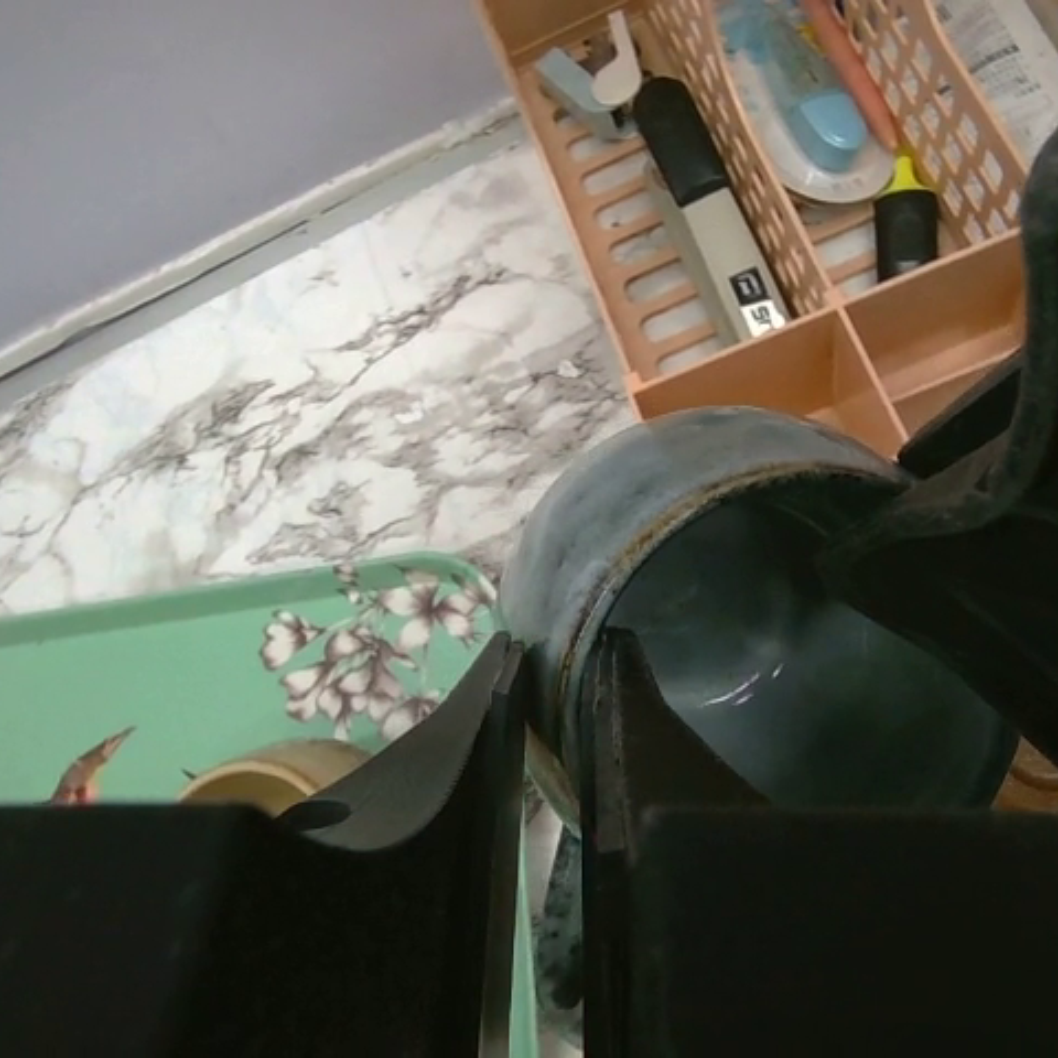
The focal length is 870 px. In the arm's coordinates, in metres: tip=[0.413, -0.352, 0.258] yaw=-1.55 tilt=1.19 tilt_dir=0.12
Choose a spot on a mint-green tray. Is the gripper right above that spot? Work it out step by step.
Mint-green tray: pixel (104, 699)
Spot straight below the gripper: (563, 648)
Gap right in the picture ≈ -0.308 m
Gap up in the picture ≈ 0.028 m (measured parallel to the ground, though from here the point appears below the landing spot)
Picture right, in the arm's axes = (cos(yaw), sin(yaw)) = (cos(-1.55), sin(-1.55)) = (0.021, -1.000)
Picture up, in the arm's axes = (-sin(yaw), cos(yaw)) = (1.000, 0.021)
Move = gap right * picture right + gap up * picture up = -0.308 * (0.021, -1.000) + 0.028 * (1.000, 0.021) = (0.022, 0.309) m
New position = tip + move = (0.413, -0.352) + (0.022, 0.309) = (0.435, -0.043) m
Distance to move = sqrt(0.022^2 + 0.309^2) = 0.310 m
Lined up (within 0.02 m)? 0.310 >= 0.02, so no
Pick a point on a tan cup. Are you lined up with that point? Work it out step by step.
Tan cup: pixel (281, 772)
Spot straight below the gripper: (563, 648)
Gap right in the picture ≈ -0.145 m
Gap up in the picture ≈ -0.013 m
Picture right, in the arm's axes = (cos(yaw), sin(yaw)) = (cos(-1.55), sin(-1.55)) = (0.021, -1.000)
Picture up, in the arm's axes = (-sin(yaw), cos(yaw)) = (1.000, 0.021)
Move = gap right * picture right + gap up * picture up = -0.145 * (0.021, -1.000) + (-0.013) * (1.000, 0.021) = (-0.016, 0.145) m
New position = tip + move = (0.413, -0.352) + (-0.016, 0.145) = (0.397, -0.207) m
Distance to move = sqrt((-0.016)^2 + 0.145^2) = 0.146 m
Lined up (within 0.02 m)? 0.146 >= 0.02, so no
